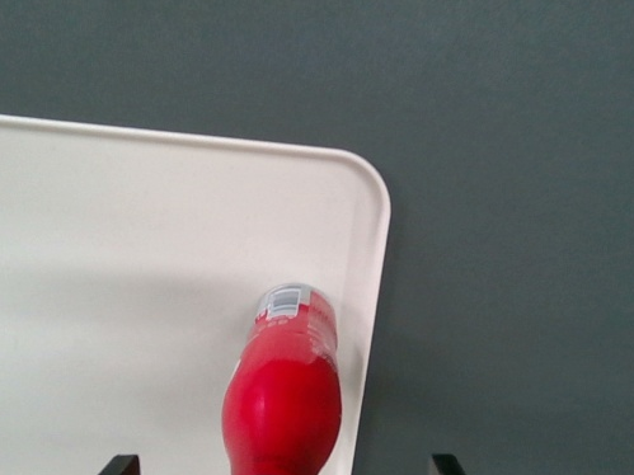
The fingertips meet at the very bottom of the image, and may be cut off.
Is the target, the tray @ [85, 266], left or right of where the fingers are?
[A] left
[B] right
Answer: [A]
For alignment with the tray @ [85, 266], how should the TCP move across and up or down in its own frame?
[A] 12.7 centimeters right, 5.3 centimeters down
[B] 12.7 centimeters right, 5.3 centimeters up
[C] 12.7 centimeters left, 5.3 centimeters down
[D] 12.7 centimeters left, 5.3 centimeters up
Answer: [D]
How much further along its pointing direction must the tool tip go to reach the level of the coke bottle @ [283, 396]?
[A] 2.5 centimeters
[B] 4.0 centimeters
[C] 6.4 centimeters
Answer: [A]
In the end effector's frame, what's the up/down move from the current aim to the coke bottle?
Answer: 1.3 centimeters up.
